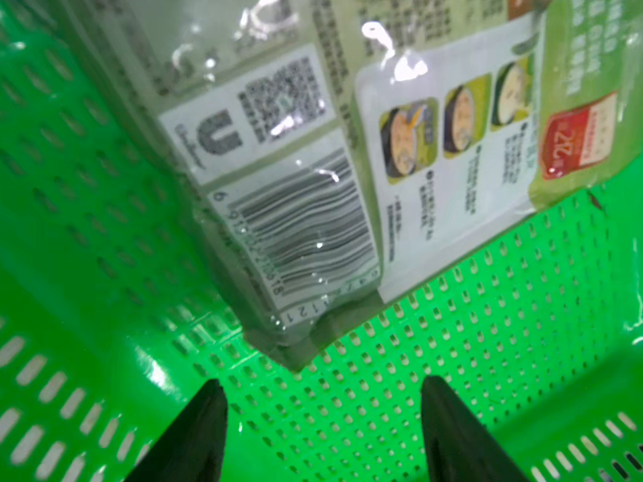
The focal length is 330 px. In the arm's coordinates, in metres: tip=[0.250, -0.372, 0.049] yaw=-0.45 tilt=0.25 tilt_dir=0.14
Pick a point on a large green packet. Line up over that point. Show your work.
Large green packet: pixel (380, 86)
Where the gripper would land: (307, 326)
Offset right in the image ≈ 0.011 m
Offset up in the image ≈ 0.079 m
Image right, in the arm's axes = (cos(yaw), sin(yaw)) = (cos(-0.45), sin(-0.45)) = (0.900, -0.435)
Image up, in the arm's axes = (-sin(yaw), cos(yaw)) = (0.435, 0.900)
Move = offset right × image right + offset up × image up = 0.011 × (0.900, -0.435) + 0.079 × (0.435, 0.900) = (0.044, 0.066) m
New position = tip + move = (0.250, -0.372) + (0.044, 0.066) = (0.294, -0.306) m
Distance to move = √(0.044² + 0.066²) = 0.079 m
Lined up already (within 0.02 m)? 0.079 ≥ 0.02, so no
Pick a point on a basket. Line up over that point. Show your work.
Basket: pixel (611, 332)
Where the gripper would land: (307, 326)
Offset right in the image ≈ 0.152 m
Offset up in the image ≈ -0.030 m
Image right, in the arm's axes = (cos(yaw), sin(yaw)) = (cos(-0.45), sin(-0.45)) = (0.900, -0.435)
Image up, in the arm's axes = (-sin(yaw), cos(yaw)) = (0.435, 0.900)
Move = offset right × image right + offset up × image up = 0.152 × (0.900, -0.435) + (-0.030) × (0.435, 0.900) = (0.124, -0.093) m
New position = tip + move = (0.250, -0.372) + (0.124, -0.093) = (0.374, -0.465) m
Distance to move = √(0.124² + (-0.093)²) = 0.155 m
Lined up already (within 0.02 m)? 0.155 ≥ 0.02, so no
